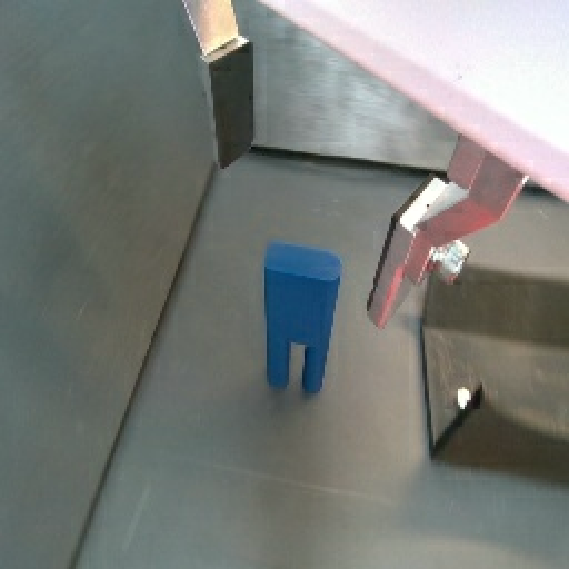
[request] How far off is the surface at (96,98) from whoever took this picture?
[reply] About 27.3cm.
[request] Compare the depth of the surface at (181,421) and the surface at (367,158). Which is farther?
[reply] It's the surface at (367,158).
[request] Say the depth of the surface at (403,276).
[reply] 11.4cm from the camera.
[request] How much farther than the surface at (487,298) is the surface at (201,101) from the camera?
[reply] Roughly 10.7cm.
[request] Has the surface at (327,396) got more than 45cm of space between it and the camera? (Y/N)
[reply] N
